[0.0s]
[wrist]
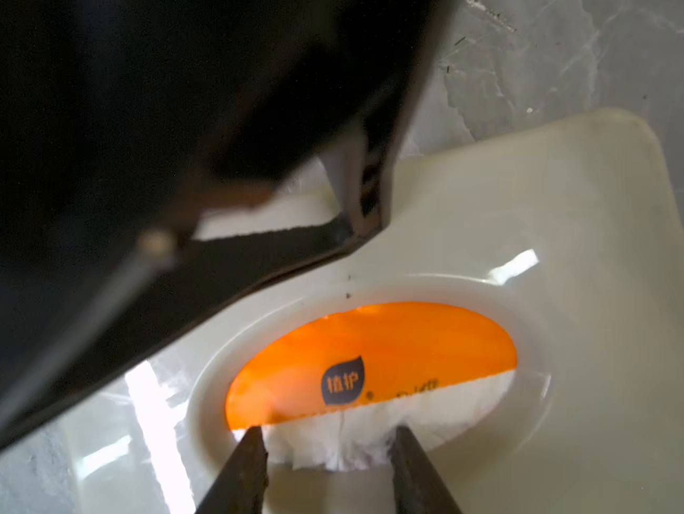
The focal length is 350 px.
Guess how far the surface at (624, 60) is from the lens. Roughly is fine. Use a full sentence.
The camera is separated from the surface at (624, 60) by 7 inches.

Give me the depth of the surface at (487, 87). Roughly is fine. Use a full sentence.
The surface at (487, 87) has a depth from the camera of 8 inches.

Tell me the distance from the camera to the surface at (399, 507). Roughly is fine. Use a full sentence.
The surface at (399, 507) lies at roughly 4 inches from the camera.

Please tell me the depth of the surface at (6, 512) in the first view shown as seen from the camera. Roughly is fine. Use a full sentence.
The surface at (6, 512) in the first view shown lies at roughly 8 inches from the camera.

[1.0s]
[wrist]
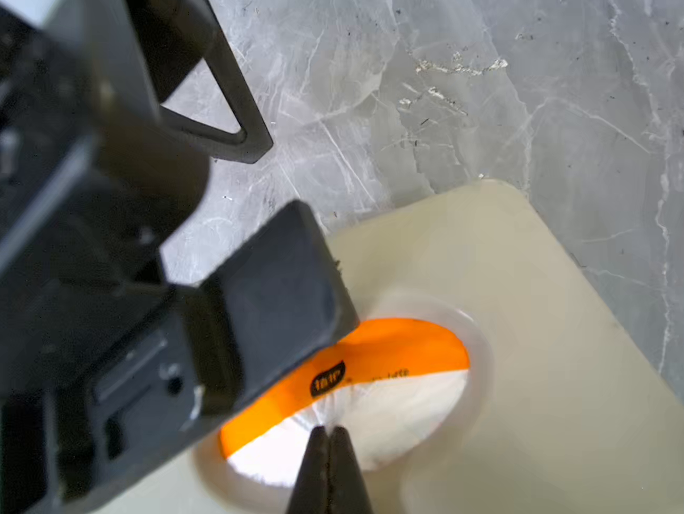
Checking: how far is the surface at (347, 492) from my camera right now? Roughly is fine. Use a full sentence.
Seen from the camera, the surface at (347, 492) lies at a depth of 3 inches.

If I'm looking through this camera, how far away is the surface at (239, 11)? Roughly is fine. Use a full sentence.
The camera is separated from the surface at (239, 11) by 10 inches.

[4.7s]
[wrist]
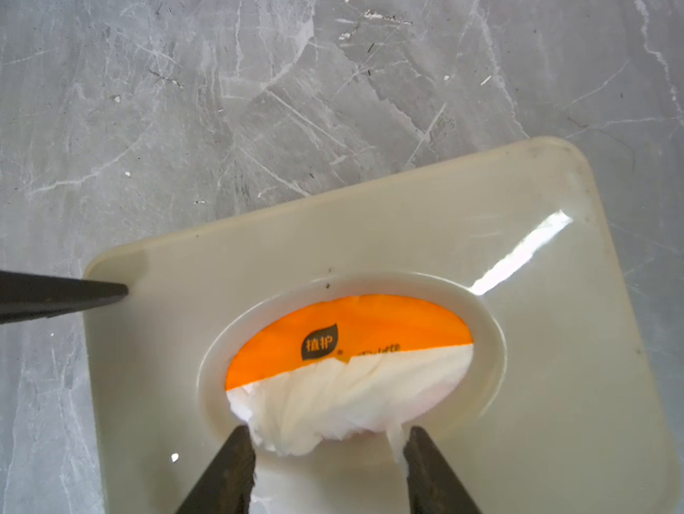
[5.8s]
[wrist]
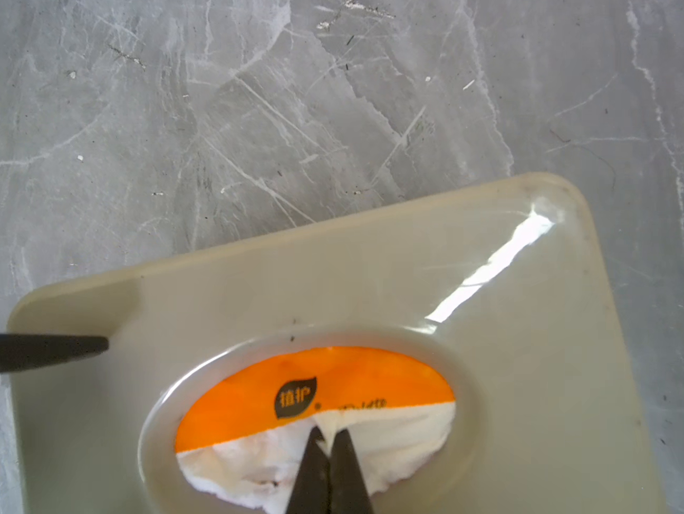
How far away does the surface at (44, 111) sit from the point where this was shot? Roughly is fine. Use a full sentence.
The surface at (44, 111) lies at roughly 8 inches from the camera.

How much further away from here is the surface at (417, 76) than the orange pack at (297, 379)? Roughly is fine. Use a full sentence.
Taking the orange pack at (297, 379) as the reference, the surface at (417, 76) is farther away by 4 inches.

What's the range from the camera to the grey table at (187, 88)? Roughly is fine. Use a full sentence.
The range from the camera to the grey table at (187, 88) is 8 inches.

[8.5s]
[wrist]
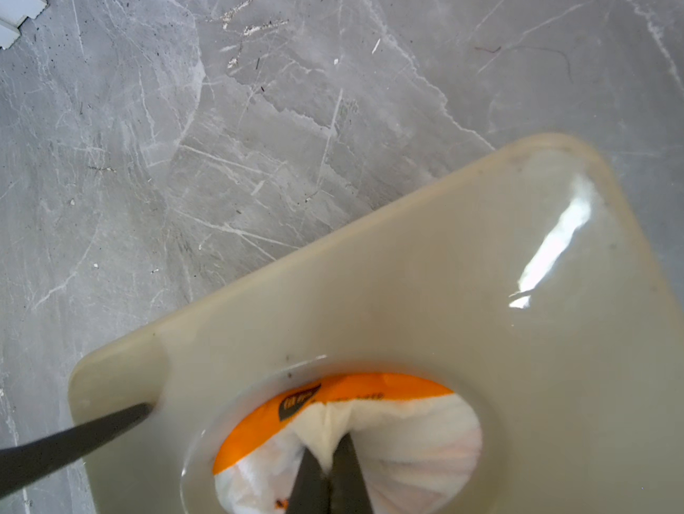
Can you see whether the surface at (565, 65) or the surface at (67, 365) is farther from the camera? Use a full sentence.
In this photo, of the surface at (565, 65) and the surface at (67, 365), the more distant one is the surface at (67, 365).

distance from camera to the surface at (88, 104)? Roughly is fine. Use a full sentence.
The surface at (88, 104) has a depth from the camera of 10 inches.

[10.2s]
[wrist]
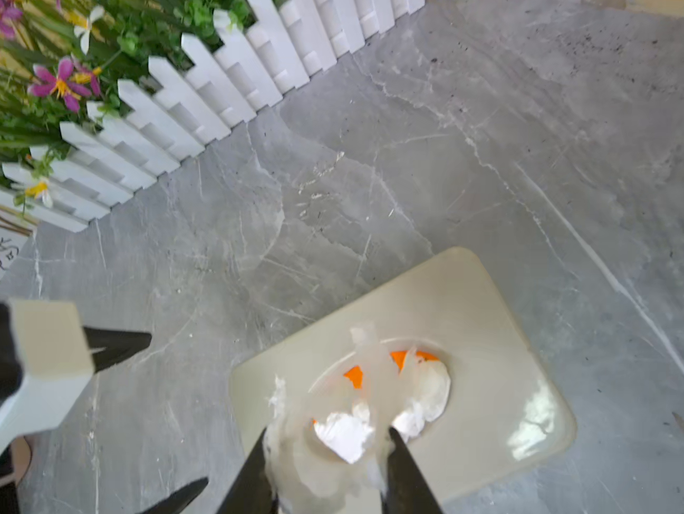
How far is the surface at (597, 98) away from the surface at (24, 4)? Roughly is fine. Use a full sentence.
The distance from the surface at (597, 98) to the surface at (24, 4) is 20 inches.

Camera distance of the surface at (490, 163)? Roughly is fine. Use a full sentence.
The camera is separated from the surface at (490, 163) by 13 inches.

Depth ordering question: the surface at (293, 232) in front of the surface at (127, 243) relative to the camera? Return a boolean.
true

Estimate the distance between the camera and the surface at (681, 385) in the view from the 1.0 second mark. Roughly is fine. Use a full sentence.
Along the camera's viewing axis, the surface at (681, 385) in the view from the 1.0 second mark is 9 inches out.

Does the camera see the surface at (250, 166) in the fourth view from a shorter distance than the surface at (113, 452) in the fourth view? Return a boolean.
false

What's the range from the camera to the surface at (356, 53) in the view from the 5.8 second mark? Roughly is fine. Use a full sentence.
The distance from the camera to the surface at (356, 53) in the view from the 5.8 second mark is 8 inches.

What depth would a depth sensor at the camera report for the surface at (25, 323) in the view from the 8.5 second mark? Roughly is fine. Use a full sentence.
The z-distance from the camera to the surface at (25, 323) in the view from the 8.5 second mark is 10 inches.

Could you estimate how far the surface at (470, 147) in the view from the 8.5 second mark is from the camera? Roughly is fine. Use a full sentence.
The surface at (470, 147) in the view from the 8.5 second mark sits 7 inches from the camera.

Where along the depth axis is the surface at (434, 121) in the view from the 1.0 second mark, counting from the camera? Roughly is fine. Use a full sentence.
From the look of it, the surface at (434, 121) in the view from the 1.0 second mark is 10 inches from the camera.

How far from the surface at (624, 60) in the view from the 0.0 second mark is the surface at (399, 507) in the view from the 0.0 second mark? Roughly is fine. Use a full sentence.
The actual distance between the surface at (399, 507) in the view from the 0.0 second mark and the surface at (624, 60) in the view from the 0.0 second mark is close to 9 inches.

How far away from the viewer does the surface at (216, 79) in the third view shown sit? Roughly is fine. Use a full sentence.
The scene depth at the surface at (216, 79) in the third view shown is 9 inches.

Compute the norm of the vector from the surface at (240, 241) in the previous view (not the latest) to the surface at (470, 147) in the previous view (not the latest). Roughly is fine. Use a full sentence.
The estimated distance from the surface at (470, 147) in the previous view (not the latest) to the surface at (240, 241) in the previous view (not the latest) is 5 inches.

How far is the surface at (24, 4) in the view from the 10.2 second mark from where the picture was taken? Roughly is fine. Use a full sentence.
The distance from the camera to the surface at (24, 4) in the view from the 10.2 second mark is 11 inches.

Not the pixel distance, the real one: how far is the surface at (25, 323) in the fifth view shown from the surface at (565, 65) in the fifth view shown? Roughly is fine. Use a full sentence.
The distance separating the surface at (25, 323) in the fifth view shown and the surface at (565, 65) in the fifth view shown is roughly 15 inches.

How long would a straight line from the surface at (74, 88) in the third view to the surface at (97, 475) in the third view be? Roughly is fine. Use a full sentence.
The surface at (74, 88) in the third view and the surface at (97, 475) in the third view are 9 inches apart.

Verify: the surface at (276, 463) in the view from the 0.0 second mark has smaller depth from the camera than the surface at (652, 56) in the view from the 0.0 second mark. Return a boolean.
true

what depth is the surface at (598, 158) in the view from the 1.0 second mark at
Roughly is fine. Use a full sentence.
The depth of the surface at (598, 158) in the view from the 1.0 second mark is 9 inches.

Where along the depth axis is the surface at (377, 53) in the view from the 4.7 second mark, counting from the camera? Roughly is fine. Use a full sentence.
In camera coordinates, the surface at (377, 53) in the view from the 4.7 second mark has a depth of 9 inches.

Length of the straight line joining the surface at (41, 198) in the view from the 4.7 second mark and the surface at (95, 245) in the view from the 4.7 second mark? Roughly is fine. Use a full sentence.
Measured point to point, the surface at (41, 198) in the view from the 4.7 second mark and the surface at (95, 245) in the view from the 4.7 second mark are 2 inches apart.

